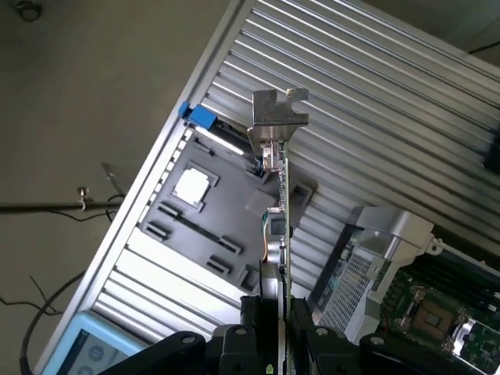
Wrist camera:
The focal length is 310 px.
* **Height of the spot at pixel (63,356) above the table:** 3.6cm
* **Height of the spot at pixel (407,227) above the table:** 17.1cm
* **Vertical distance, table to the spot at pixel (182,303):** 0.0cm
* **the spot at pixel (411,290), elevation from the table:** 2.3cm
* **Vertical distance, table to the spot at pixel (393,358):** 40.9cm
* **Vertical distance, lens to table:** 49.7cm
